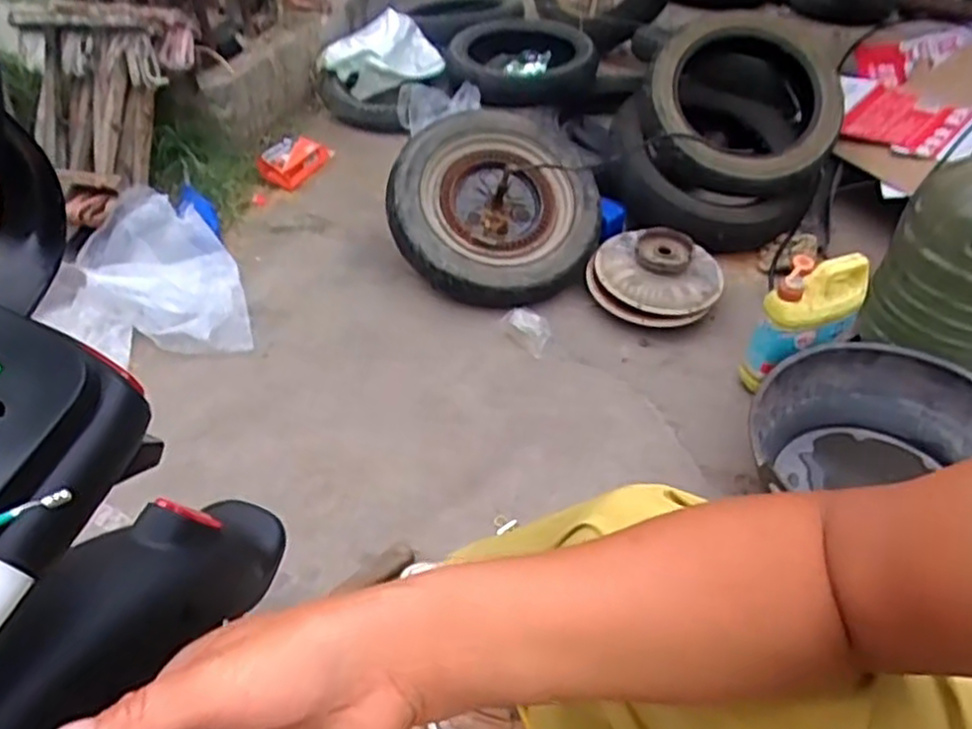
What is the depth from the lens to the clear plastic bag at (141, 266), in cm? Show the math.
Edge pixels: (32, 316), (248, 315)
Actual size across the view ≈ 36.2 cm
Size in pixels = sqrt((248 - 32)^2 + (316 - 315)^2) = 216 px
Focal length ≈ 740 px
Depth = focal length * actual size / size in pixels = 740 * 36.2 / 216 = 124.0 cm
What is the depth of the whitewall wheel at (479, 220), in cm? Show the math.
Edge pixels: (385, 209), (601, 209)
Actual size across the view ≈ 36.9 cm
Size in pixels = 601 - 385 = 216 px
Depth = focal length * actual size / size in pixels = 740 * 36.9 / 216 = 126.4 cm
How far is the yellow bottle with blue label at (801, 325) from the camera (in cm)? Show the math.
Edge pixels: (855, 252), (748, 391)
Actual size across the view ≈ 25.2 cm
Size in pixels = sqrt((855 - 748)^2 + (391 - 252)^2) = 175 px
Depth = focal length * actual size / size in pixels = 740 * 25.2 / 175 = 106.6 cm
